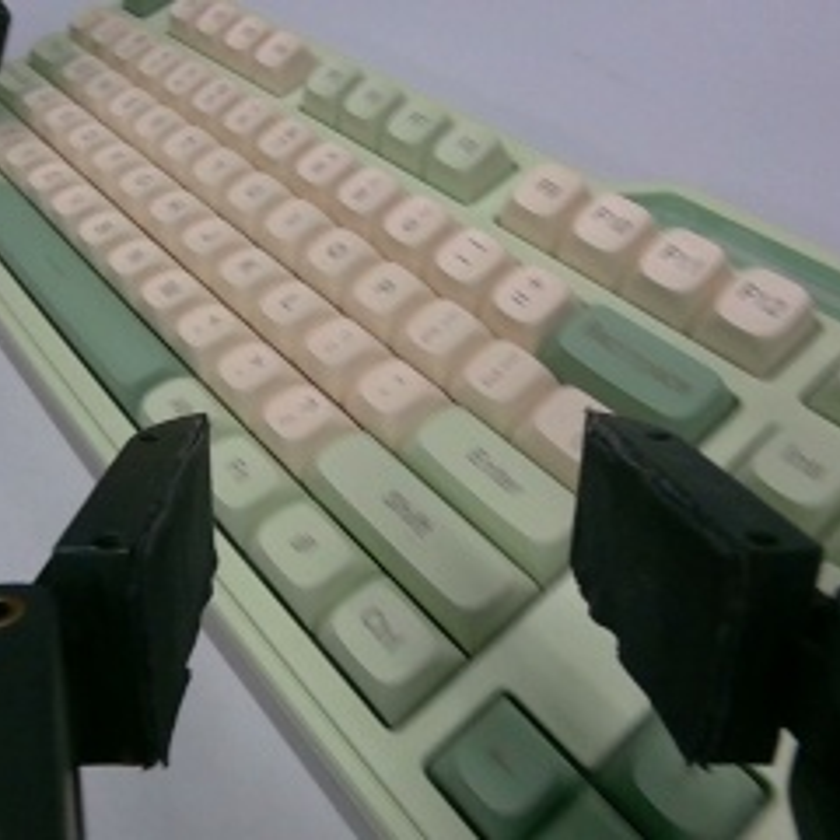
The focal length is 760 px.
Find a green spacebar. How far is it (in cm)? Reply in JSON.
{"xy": [113, 341], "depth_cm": 19.2}
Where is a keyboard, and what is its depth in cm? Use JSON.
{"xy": [250, 243], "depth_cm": 20.6}
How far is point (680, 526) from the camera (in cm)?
7.5
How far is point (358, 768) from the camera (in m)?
0.13
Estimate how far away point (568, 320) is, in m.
0.17
